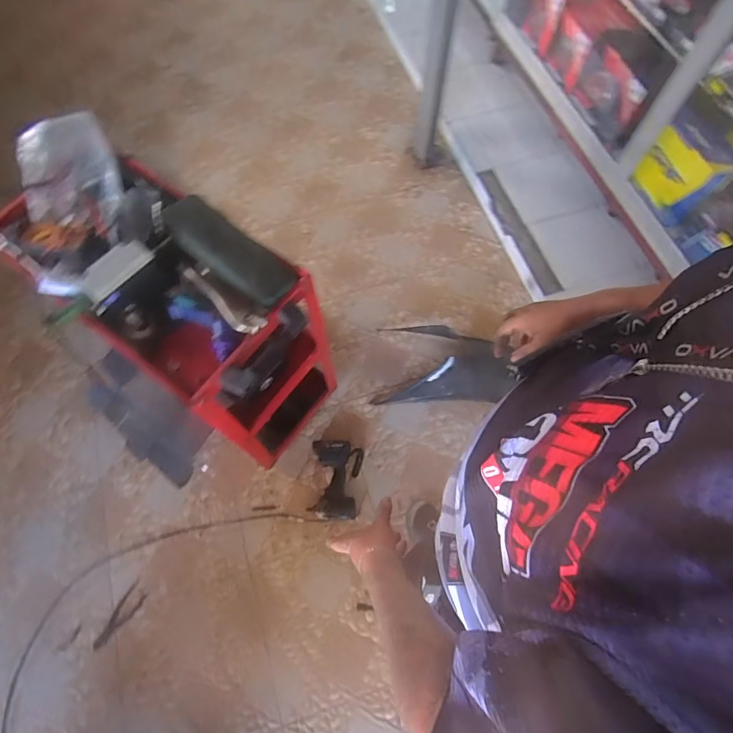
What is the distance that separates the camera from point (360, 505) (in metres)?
1.342

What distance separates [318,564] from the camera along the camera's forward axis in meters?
1.299

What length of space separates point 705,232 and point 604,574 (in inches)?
59.97

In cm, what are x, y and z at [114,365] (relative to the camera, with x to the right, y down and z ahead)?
(-62.5, -0.3, 109.9)

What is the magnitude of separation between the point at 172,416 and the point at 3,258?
18.23 inches

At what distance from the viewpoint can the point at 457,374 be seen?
4.542ft

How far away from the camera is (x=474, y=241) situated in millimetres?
1743

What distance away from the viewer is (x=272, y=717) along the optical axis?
1.165 m

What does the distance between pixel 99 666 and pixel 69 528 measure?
39.3 cm

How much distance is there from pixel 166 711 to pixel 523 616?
1393mm

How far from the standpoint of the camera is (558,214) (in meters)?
1.723

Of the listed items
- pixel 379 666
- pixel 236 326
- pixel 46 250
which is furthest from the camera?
pixel 379 666

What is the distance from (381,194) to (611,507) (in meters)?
1.850

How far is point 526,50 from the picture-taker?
1960 mm

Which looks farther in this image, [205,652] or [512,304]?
[512,304]

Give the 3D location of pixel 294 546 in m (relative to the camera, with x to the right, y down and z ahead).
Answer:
(-0.213, 0.531, 1.313)

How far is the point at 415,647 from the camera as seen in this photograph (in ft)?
1.292

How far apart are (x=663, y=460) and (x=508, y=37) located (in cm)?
232.5

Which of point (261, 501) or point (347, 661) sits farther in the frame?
point (261, 501)

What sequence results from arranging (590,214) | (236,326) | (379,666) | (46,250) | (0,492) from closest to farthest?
(236,326)
(46,250)
(379,666)
(0,492)
(590,214)

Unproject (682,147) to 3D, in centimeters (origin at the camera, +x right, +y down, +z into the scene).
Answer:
(95.8, -66.4, 134.4)

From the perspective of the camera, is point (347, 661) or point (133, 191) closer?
point (133, 191)

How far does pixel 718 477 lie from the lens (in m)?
0.163
